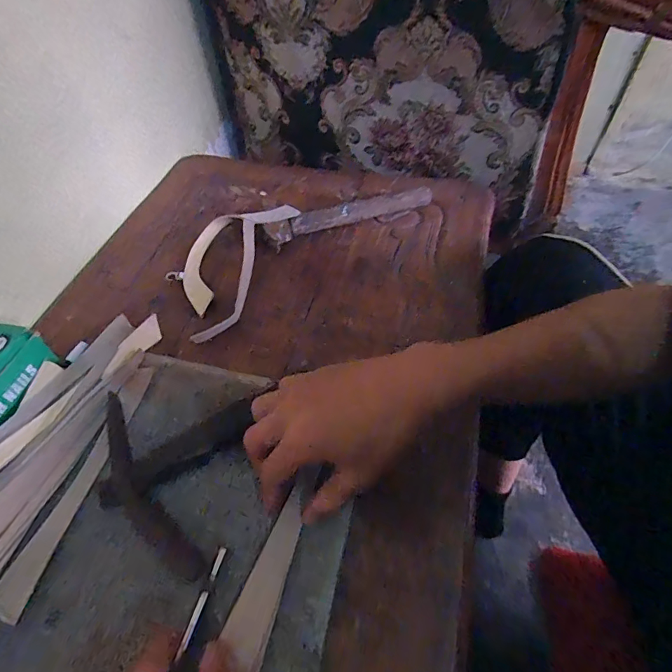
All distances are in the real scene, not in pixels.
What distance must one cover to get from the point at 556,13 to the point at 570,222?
80.5 centimetres

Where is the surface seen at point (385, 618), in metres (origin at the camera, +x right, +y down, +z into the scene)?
(0.032, 0.182, 0.299)

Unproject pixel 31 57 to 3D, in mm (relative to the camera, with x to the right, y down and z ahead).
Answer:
(-293, -269, 397)

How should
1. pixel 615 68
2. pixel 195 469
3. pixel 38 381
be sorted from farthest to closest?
pixel 615 68 → pixel 38 381 → pixel 195 469

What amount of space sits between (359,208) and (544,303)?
0.23m

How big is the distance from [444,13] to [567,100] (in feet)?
0.55

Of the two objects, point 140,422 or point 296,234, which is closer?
point 140,422

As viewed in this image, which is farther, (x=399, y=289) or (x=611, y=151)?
(x=611, y=151)

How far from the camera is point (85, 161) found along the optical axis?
0.47 m

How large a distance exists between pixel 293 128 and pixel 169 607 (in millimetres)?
610

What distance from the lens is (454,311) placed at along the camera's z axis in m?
0.44

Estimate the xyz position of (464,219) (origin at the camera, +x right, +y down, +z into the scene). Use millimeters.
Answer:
(157, -144, 538)

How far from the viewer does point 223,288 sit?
18.52 inches

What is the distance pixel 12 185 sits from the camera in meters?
0.41

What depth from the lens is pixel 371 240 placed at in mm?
515

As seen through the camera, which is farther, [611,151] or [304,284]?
[611,151]

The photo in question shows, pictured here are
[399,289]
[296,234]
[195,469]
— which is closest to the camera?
[195,469]

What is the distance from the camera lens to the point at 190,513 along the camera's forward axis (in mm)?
317

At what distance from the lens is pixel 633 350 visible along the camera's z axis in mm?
316

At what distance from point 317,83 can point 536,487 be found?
70.6cm

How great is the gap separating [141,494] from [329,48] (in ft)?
1.75

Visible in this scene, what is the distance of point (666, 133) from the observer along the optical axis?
3.636 ft

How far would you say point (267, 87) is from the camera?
61.2cm
